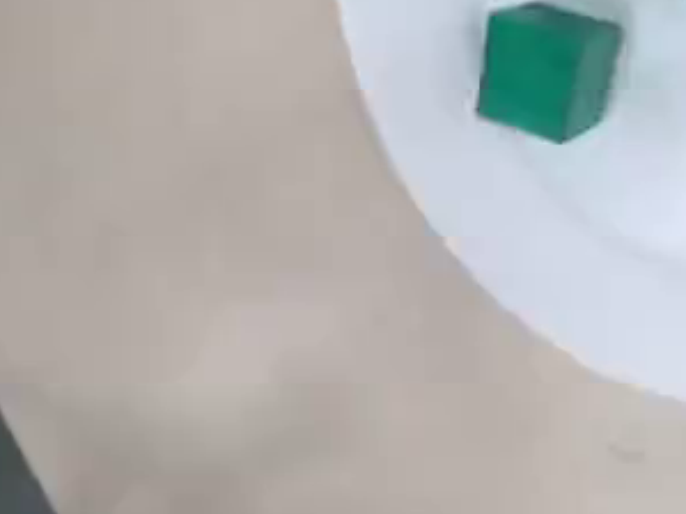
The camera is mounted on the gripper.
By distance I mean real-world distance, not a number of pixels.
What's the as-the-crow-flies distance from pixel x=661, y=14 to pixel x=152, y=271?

6.3 in

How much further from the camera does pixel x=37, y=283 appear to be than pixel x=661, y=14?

5.0 in

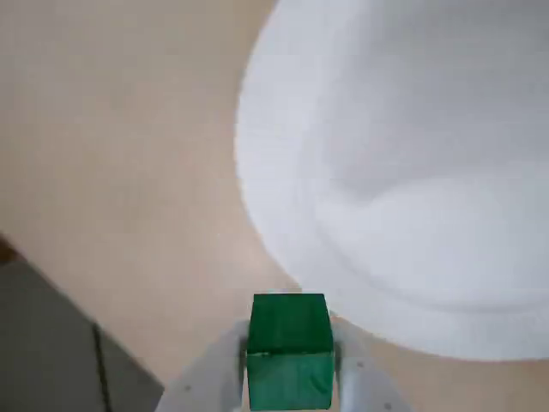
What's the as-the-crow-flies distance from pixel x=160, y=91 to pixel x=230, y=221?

2.7 in

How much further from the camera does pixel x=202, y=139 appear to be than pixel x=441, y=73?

1.5 in

